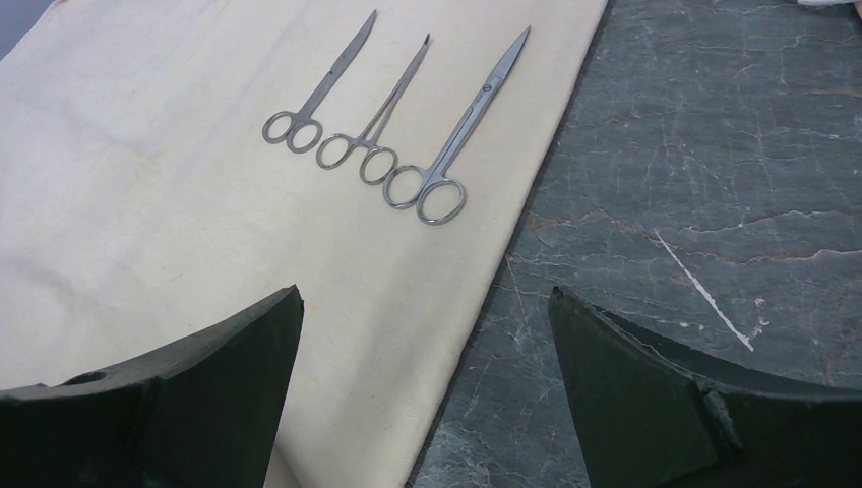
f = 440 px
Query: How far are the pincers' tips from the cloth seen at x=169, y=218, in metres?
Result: 0.253
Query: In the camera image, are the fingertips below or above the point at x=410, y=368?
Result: above
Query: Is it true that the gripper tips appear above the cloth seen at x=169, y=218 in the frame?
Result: no
